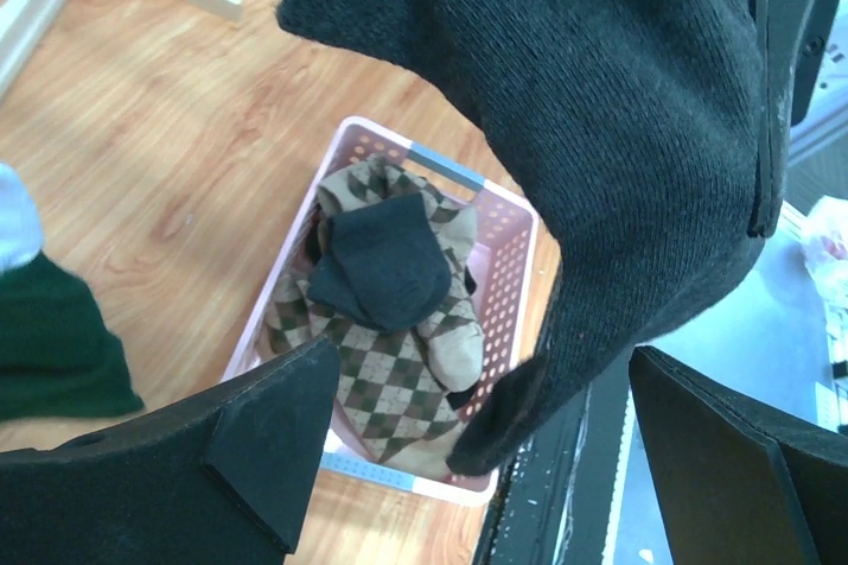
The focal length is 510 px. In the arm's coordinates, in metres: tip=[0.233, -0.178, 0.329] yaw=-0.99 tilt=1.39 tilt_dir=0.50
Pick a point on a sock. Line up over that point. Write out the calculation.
Sock: at (623, 125)
Going straight down, the gripper lands at: (311, 479)
Gap right in the image ≈ 0.001 m
Gap up in the image ≈ 0.028 m
Image right, in the arm's axes = (cos(yaw), sin(yaw)) = (cos(-0.99), sin(-0.99)) = (0.549, -0.836)
Image up, in the arm's axes = (-sin(yaw), cos(yaw)) = (0.836, 0.549)
Move = gap right * image right + gap up * image up = 0.001 * (0.549, -0.836) + 0.028 * (0.836, 0.549) = (0.024, 0.015) m
New position = tip + move = (0.233, -0.178) + (0.024, 0.015) = (0.257, -0.163) m
Length of the move = sqrt(0.024^2 + 0.015^2) = 0.028 m
Already lined up (within 0.02 m)? 0.028 >= 0.02, so no
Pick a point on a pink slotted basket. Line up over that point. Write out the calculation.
Pink slotted basket: at (501, 261)
Going straight down, the gripper lands at: (311, 479)
Gap right in the image ≈ 0.151 m
Gap up in the image ≈ 0.226 m
Image right, in the arm's axes = (cos(yaw), sin(yaw)) = (cos(-0.99), sin(-0.99)) = (0.549, -0.836)
Image up, in the arm's axes = (-sin(yaw), cos(yaw)) = (0.836, 0.549)
Move = gap right * image right + gap up * image up = 0.151 * (0.549, -0.836) + 0.226 * (0.836, 0.549) = (0.272, -0.002) m
New position = tip + move = (0.233, -0.178) + (0.272, -0.002) = (0.505, -0.180) m
Length of the move = sqrt(0.272^2 + (-0.002)^2) = 0.272 m
Already lined up (within 0.02 m)? 0.272 >= 0.02, so no
